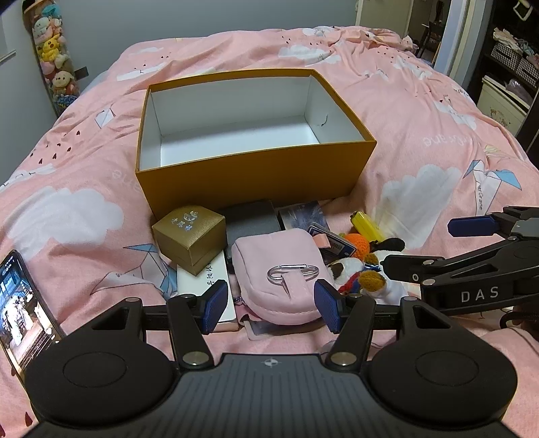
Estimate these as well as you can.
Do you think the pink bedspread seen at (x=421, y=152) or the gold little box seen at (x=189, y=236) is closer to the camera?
The gold little box.

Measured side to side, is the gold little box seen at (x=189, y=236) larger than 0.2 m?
No.

